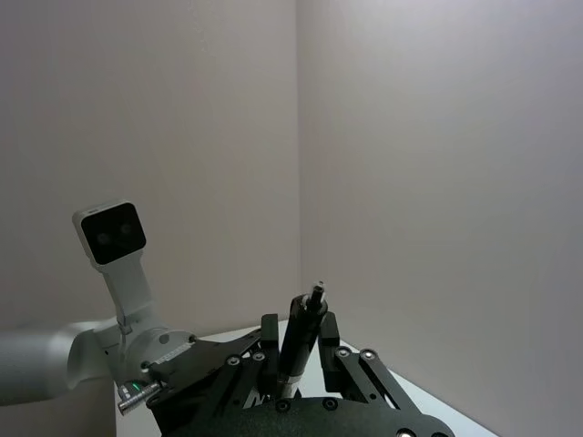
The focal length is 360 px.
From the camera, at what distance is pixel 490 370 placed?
0.53 metres

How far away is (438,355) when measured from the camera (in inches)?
23.76

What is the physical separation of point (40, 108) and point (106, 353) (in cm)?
49.4

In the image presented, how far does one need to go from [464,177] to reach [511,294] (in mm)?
176

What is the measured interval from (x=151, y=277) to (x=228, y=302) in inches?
7.46

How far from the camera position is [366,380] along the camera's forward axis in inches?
5.26

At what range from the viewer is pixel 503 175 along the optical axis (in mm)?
482

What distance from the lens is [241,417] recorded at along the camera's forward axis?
0.337ft

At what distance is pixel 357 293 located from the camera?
767mm

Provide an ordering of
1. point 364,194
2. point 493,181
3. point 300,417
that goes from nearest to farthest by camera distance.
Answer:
point 300,417 → point 493,181 → point 364,194

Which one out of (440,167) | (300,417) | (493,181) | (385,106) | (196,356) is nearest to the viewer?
(300,417)

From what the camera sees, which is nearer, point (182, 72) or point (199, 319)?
point (182, 72)

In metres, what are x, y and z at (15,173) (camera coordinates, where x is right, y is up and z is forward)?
(-0.485, 0.081, 0.631)

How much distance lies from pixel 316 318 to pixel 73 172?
2.227ft

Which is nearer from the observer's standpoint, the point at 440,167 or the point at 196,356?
the point at 196,356

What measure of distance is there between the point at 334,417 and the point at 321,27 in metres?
0.81

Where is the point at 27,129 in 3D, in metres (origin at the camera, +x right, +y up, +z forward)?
(-0.462, 0.158, 0.628)

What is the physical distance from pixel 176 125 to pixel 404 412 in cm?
73.3

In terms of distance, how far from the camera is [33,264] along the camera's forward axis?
66.5 centimetres

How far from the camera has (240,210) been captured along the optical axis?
83.4cm

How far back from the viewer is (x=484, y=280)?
0.52 meters

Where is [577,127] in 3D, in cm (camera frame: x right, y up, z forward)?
(32.8, 10.4, 40.5)
